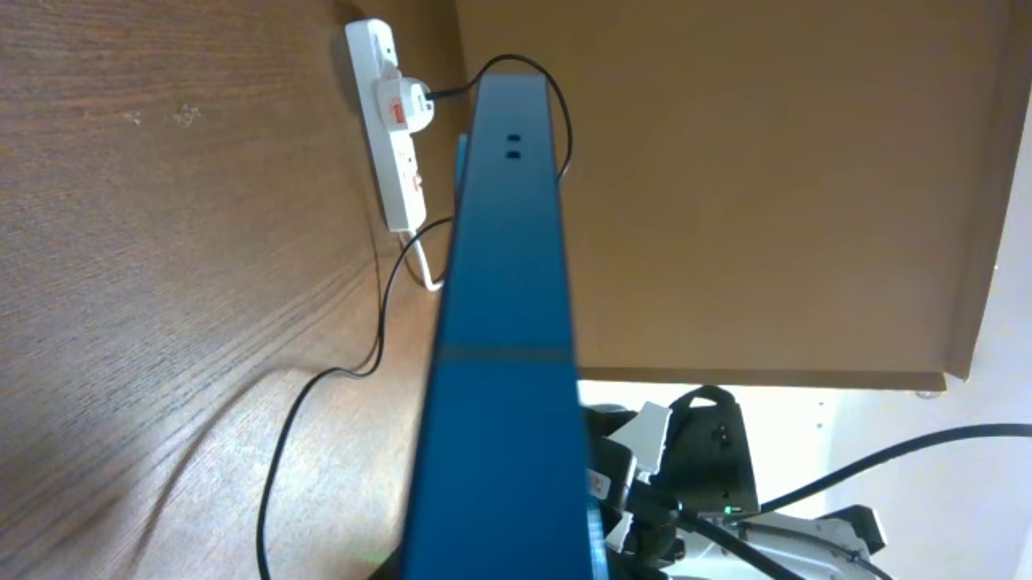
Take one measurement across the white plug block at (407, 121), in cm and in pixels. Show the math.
Real size ≈ 6.5 cm
Edge pixels: (367, 130), (432, 116)
Size in the image = √((432 − 367)² + (130 − 116)²) = 66 px
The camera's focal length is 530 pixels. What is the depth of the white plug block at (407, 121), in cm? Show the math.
Distance from the camera = focal length × real size ÷ size in the image = 530 × 6.5 ÷ 66 = 52.2 cm
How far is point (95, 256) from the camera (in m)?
0.249
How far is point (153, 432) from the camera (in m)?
0.274
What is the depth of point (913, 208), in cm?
79.9
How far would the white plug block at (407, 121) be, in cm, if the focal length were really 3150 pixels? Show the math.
Distance from the camera = focal length × real size ÷ size in the image = 3150 × 6.5 ÷ 66 = 310.2 cm
